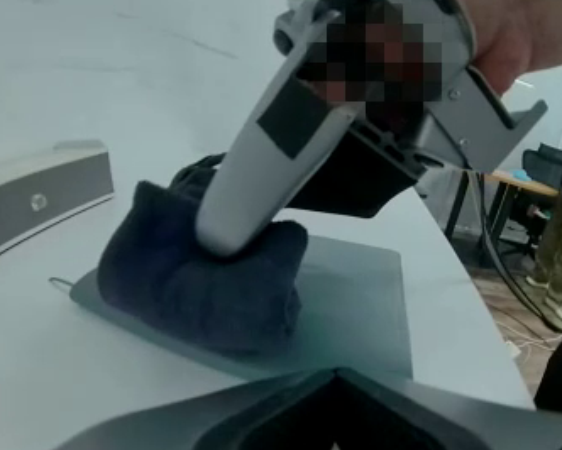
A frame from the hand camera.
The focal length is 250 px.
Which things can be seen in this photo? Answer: A dark navy cloth, a flat grey-teal item, a grey gripper device, part of a person's hand, a grey box-like object, a white table, and a desk, cables and a person's leg in the background.
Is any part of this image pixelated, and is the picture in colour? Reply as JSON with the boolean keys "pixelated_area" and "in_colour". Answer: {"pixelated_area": true, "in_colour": true}
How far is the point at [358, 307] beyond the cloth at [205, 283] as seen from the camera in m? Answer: I'd say 0.041 meters.
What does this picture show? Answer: A hand-held grey gripper device is pressed against a bunched dark navy cloth on a flat grey-teal sheet on a white table.
